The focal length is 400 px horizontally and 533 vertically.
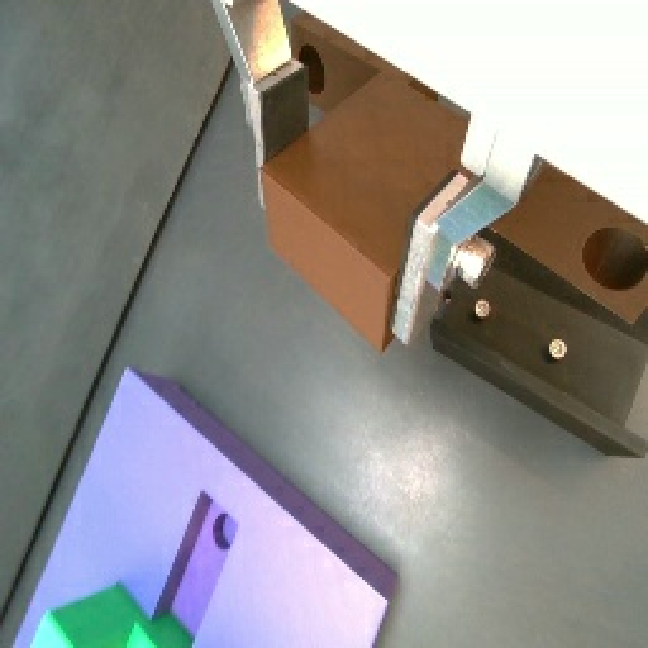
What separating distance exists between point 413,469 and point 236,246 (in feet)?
0.690

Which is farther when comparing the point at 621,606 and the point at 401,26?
the point at 621,606

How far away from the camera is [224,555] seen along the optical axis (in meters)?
0.282

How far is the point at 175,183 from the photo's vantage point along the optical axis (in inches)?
15.35

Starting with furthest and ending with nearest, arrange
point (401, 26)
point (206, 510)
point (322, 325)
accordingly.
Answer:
point (322, 325), point (206, 510), point (401, 26)

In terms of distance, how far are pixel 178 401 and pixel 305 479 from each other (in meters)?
0.112

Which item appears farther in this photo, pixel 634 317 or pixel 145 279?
pixel 145 279

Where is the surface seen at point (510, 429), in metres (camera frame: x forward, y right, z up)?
(0.269, 0.132, -0.052)

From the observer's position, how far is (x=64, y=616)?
0.235m

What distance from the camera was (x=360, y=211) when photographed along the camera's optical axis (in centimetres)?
14.4

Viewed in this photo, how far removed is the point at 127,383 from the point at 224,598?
14.3 cm

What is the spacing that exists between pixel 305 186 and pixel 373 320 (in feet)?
0.154

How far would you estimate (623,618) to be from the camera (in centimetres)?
23.3

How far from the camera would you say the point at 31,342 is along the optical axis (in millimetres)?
354

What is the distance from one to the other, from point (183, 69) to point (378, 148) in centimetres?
29.7

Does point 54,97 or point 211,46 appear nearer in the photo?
point 54,97

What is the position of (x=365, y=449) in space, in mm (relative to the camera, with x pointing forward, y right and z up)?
(297, 37, -69)

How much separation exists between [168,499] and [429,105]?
251mm

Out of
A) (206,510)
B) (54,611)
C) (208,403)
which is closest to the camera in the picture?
(54,611)

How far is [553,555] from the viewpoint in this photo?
9.79 inches

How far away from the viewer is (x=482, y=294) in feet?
0.929

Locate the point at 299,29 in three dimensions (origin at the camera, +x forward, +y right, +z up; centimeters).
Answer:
(21.7, -0.9, 12.3)

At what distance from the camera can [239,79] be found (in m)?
0.398
